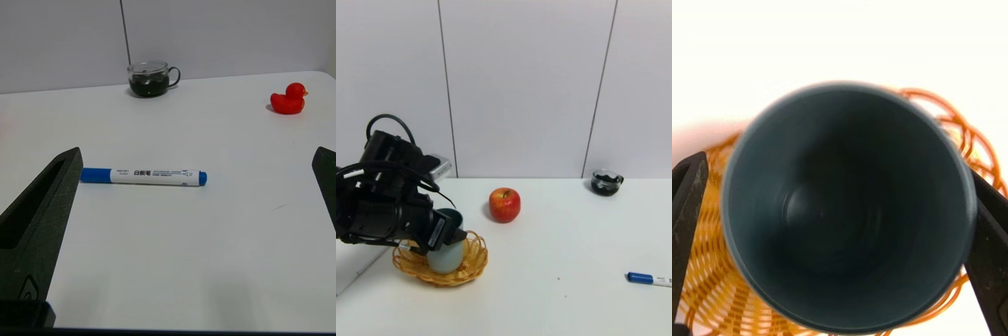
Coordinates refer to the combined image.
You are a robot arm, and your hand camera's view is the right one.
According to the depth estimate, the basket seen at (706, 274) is 177 mm from the camera.
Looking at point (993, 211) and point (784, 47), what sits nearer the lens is point (993, 211).
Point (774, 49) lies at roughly 231 mm from the camera.
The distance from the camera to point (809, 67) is 233 mm.
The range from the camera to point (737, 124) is 223 mm.
